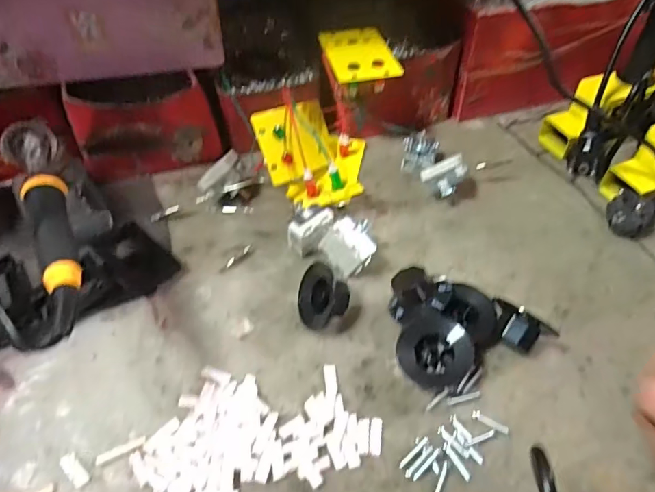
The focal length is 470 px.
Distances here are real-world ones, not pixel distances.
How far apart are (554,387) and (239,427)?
0.21 metres

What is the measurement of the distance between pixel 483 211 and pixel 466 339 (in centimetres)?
16.2

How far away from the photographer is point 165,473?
0.28 metres

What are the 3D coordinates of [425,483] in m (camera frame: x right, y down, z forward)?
(0.057, 0.138, 0.274)

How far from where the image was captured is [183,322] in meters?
0.36

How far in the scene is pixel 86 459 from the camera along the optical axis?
0.29 meters

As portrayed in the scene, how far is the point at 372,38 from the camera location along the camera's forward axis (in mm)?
467

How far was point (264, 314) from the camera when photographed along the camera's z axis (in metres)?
0.36

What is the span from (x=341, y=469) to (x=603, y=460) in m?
0.16

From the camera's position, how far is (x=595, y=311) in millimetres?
346

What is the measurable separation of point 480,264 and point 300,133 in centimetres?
18.8

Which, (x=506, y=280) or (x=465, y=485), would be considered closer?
(x=465, y=485)

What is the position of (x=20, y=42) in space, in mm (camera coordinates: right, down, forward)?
(-244, -161, 388)

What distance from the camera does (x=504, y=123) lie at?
519mm

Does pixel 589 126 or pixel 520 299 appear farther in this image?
pixel 589 126

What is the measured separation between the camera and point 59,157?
1.509 feet

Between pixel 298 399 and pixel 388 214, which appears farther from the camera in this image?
pixel 388 214

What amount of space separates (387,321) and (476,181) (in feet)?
0.61

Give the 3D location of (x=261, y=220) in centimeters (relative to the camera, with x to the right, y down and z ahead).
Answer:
(-5.8, -2.2, 42.3)

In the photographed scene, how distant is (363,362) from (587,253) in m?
0.21

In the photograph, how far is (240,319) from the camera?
0.35 metres

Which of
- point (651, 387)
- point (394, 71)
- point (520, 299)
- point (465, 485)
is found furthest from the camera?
point (394, 71)

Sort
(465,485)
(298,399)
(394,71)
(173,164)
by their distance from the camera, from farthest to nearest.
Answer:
(173,164)
(394,71)
(298,399)
(465,485)
